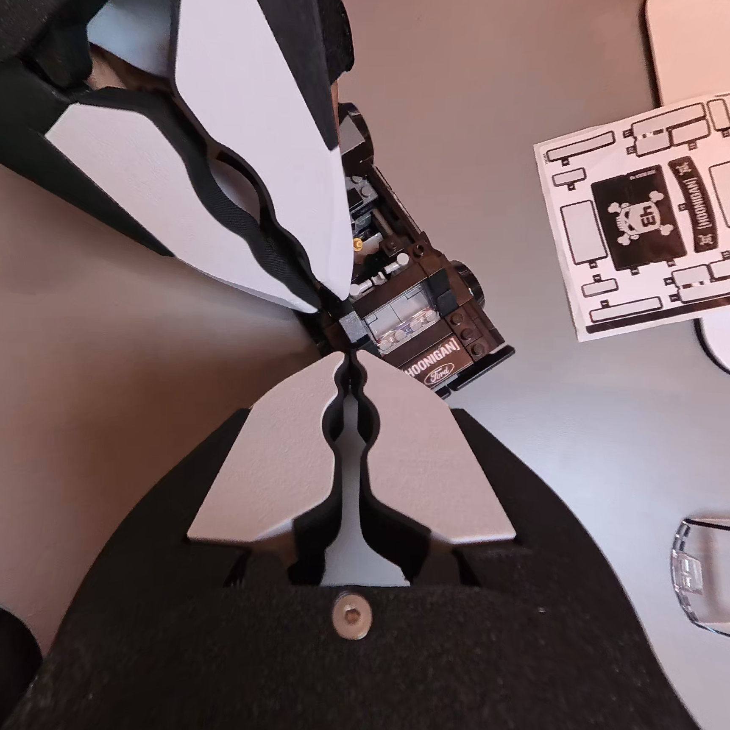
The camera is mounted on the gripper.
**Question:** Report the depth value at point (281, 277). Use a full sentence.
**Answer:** In this image, the depth of point (281, 277) is roughly 4.9 in.

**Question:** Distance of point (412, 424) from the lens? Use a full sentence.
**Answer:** The picture puts point (412, 424) at a depth of 3.6 in.

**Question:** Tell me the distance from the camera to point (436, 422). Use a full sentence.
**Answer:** The distance between the lens and point (436, 422) is 3.6 in.

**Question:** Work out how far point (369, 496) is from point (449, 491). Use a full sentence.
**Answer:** From point (369, 496) to point (449, 491) it is 0.7 in.

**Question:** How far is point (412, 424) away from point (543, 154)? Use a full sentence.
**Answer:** The distance from point (412, 424) to point (543, 154) is 7.1 in.

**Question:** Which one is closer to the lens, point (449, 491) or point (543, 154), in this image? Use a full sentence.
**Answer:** In the depth comparison of point (449, 491) and point (543, 154), the closer one is point (449, 491).

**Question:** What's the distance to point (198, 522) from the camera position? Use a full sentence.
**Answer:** The distance between the lens and point (198, 522) is 2.5 in.

